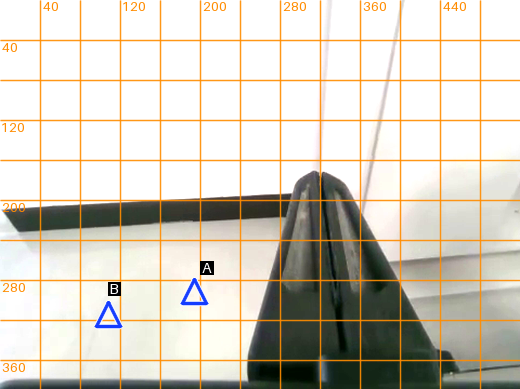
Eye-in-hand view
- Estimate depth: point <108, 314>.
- approx. 57.2 centimetres
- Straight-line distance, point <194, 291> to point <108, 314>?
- approx. 13.2 centimetres
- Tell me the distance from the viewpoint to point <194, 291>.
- approx. 59.7 centimetres
